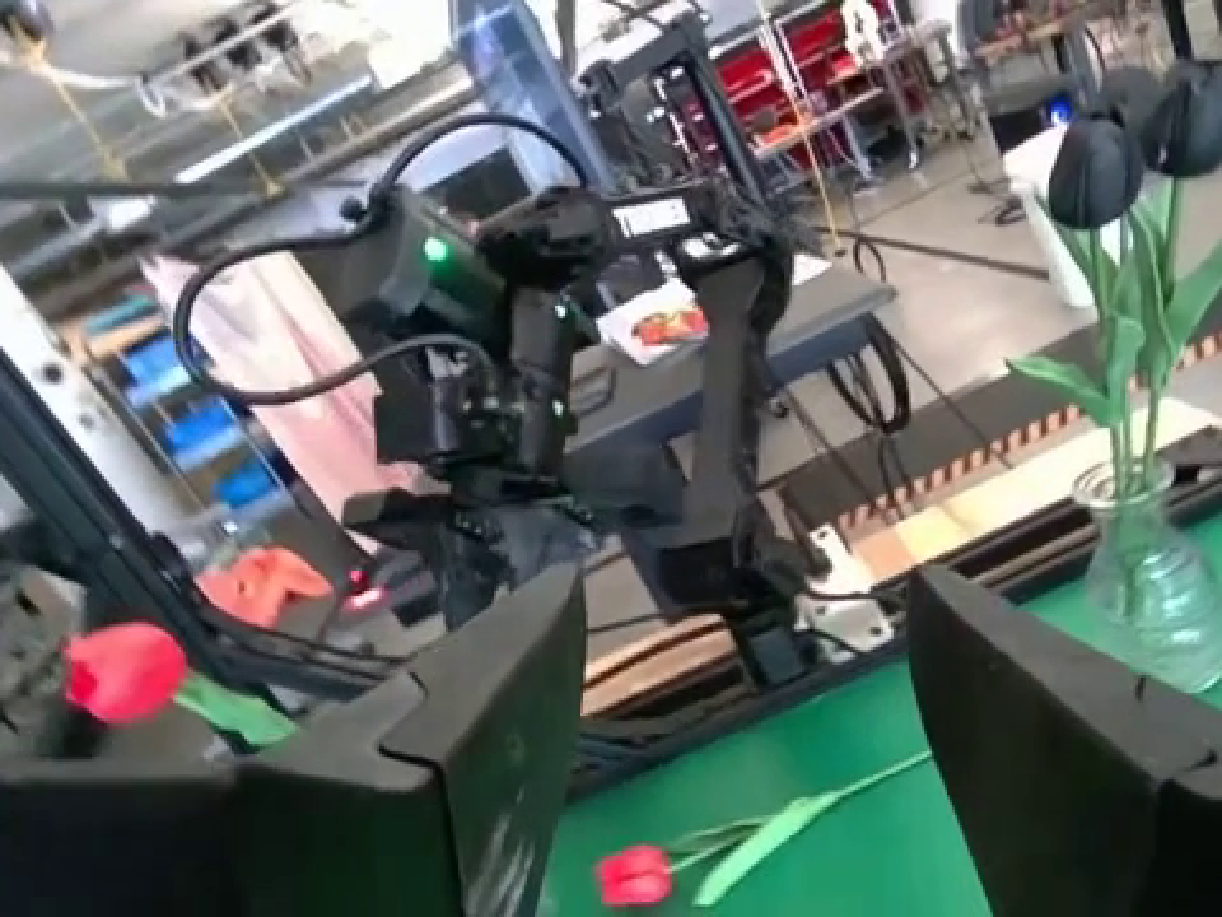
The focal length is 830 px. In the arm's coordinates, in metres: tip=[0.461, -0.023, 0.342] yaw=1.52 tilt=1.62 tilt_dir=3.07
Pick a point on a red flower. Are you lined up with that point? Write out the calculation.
Red flower: pixel (128, 658)
Spot straight below the gripper: below the picture
Gap right in the picture: about -0.302 m
Gap up in the picture: about 0.235 m
Picture right, in the arm's axes = (cos(yaw), sin(yaw)) = (cos(1.52), sin(1.52)) = (0.051, 0.999)
Picture up, in the arm's axes = (-sin(yaw), cos(yaw)) = (-0.999, 0.051)
Move = gap right * picture right + gap up * picture up = -0.302 * (0.051, 0.999) + 0.235 * (-0.999, 0.051) = (-0.250, -0.290) m
New position = tip + move = (0.461, -0.023) + (-0.250, -0.290) = (0.211, -0.313) m
Distance to move = sqrt((-0.250)^2 + (-0.290)^2) = 0.383 m
Lined up (within 0.02 m)? 0.383 >= 0.02, so no
